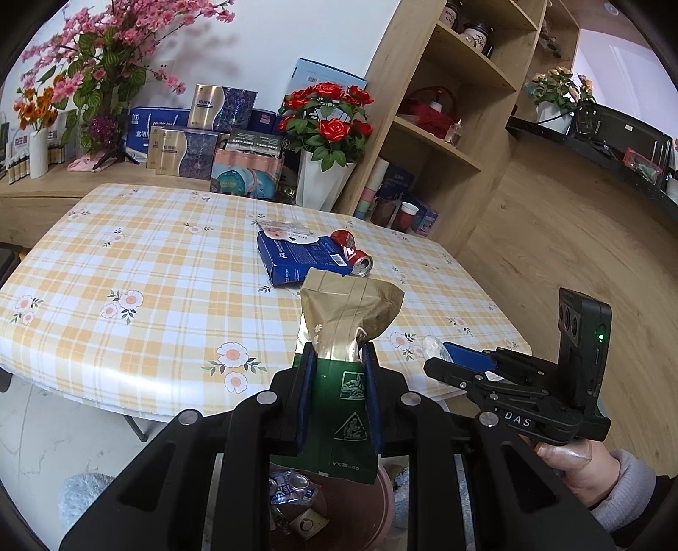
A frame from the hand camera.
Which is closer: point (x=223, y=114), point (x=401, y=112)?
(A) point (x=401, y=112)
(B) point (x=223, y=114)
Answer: (B)
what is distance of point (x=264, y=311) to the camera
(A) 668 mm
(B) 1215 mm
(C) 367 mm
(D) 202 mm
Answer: (C)
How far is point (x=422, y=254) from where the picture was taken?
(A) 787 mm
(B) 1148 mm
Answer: (A)
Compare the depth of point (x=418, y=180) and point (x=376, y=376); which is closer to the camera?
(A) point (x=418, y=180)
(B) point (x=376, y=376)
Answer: (B)
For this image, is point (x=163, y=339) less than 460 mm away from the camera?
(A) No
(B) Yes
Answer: (B)
